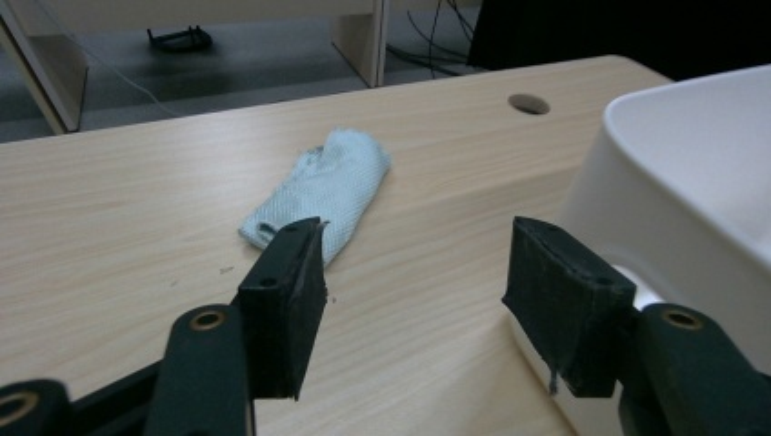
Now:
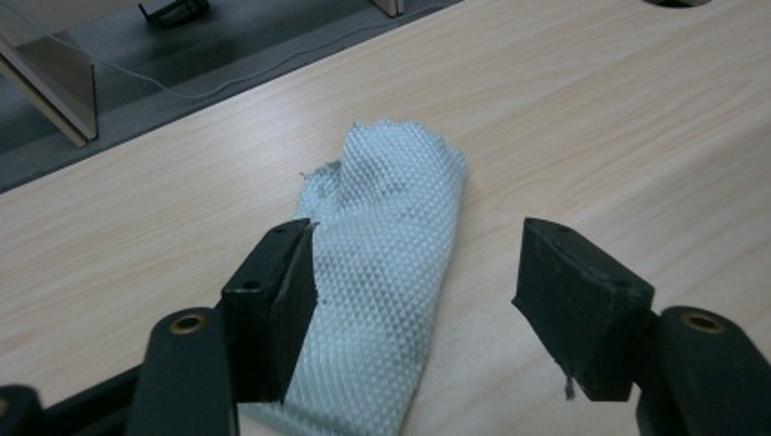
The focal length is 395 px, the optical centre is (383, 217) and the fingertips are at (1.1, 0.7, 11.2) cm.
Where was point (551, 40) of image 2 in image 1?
[455, 115]
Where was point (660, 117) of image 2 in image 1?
[499, 161]
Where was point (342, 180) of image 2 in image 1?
[323, 157]
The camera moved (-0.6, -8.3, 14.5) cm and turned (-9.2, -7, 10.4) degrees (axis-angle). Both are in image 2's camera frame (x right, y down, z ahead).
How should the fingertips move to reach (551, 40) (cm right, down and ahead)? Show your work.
Match in image 1: (455, 115)
Lens distortion: small
With the camera's turn undone = (455, 115) rotated by (9.2, 7, -10.4) degrees = (484, 23)
Shift in x = 484 - 551 = -67 px
Pixels from centre = 484 - 383 = 101 px
Depth = (focal length · move right - pixels from centre · move ahead) / shift = (395 · (-0.6) - 101 · 14.5) / (-67) = (-237 - 1464.5) / (-67) = -1701.5 / (-67) = 25.4 cm
Right of the camera ≈ 10.9 cm
Down from the camera ≈ -11.5 cm
Offset = (right, down, depth) - fingertips = (10.9, -11.5, 25.4) - (1.1, 0.7, 11.2) = (9.8, -12.2, 14.2) cm
If I closed now, would that point be between the fingertips? no
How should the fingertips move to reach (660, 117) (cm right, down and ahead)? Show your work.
Match in image 1: (499, 161)
Lens distortion: small
With the camera's turn undone = (499, 161) rotated by (9.2, 7, -10.4) degrees = (540, 64)
Shift in x = 540 - 660 = -120 px
Pixels from centre = 540 - 383 = 157 px
Depth = (focal length · move right - pixels from centre · move ahead) / shift = (395 · (-0.6) - 157 · 14.5) / (-120) = (-237 - 2276.5) / (-120) = -2513.5 / (-120) = 20.9 cm
Right of the camera ≈ 14.8 cm
Down from the camera ≈ -5.4 cm
Offset = (right, down, depth) - fingertips = (14.8, -5.4, 20.9) - (1.1, 0.7, 11.2) = (13.7, -6.1, 9.7) cm
If I closed now, would that point be between the fingertips? no
